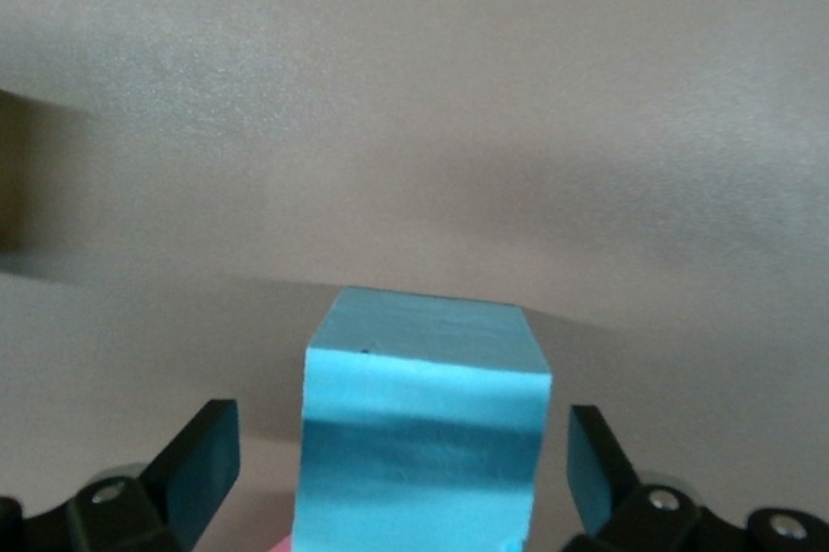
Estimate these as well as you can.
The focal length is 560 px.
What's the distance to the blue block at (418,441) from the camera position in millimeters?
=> 142mm or so.
